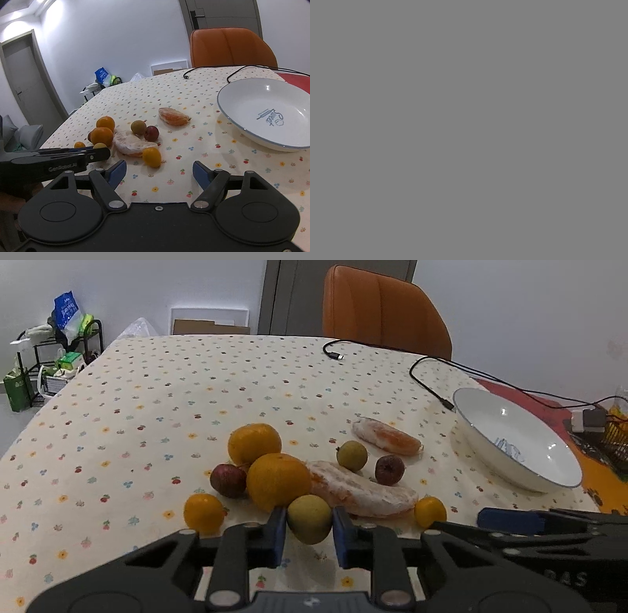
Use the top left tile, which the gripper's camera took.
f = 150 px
How far away from the viewer does the white bowl near (252, 108) sit? 21.3 cm.
How much is the width of the small orange fruit near (152, 157)? 2.4 cm.
